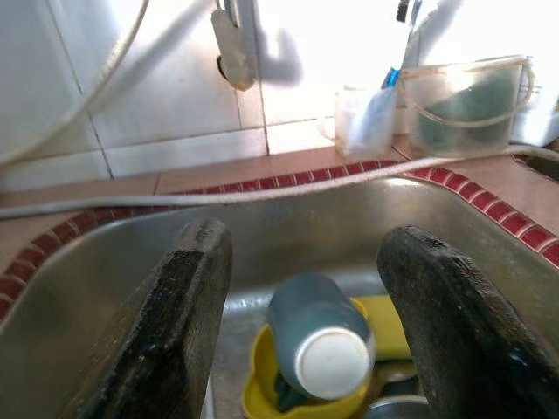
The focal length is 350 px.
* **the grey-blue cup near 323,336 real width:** 7.3 cm.
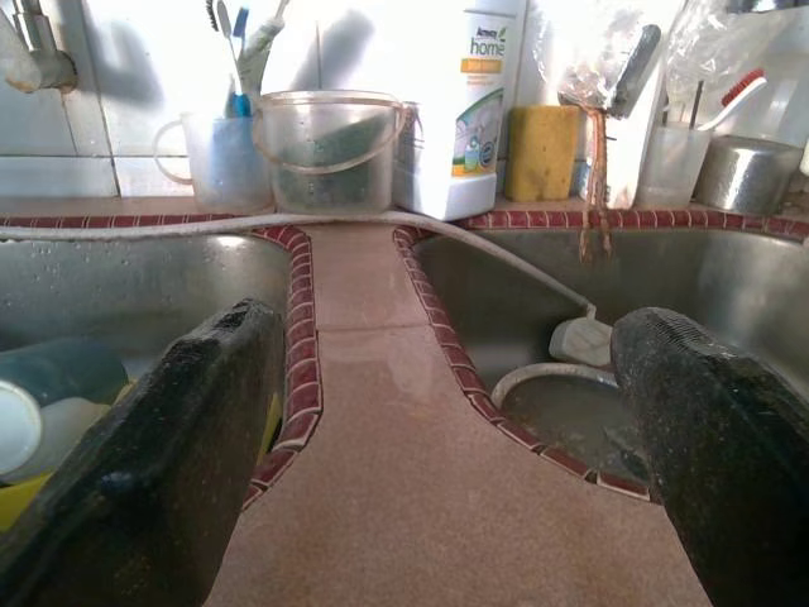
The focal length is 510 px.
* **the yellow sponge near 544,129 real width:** 6.3 cm.
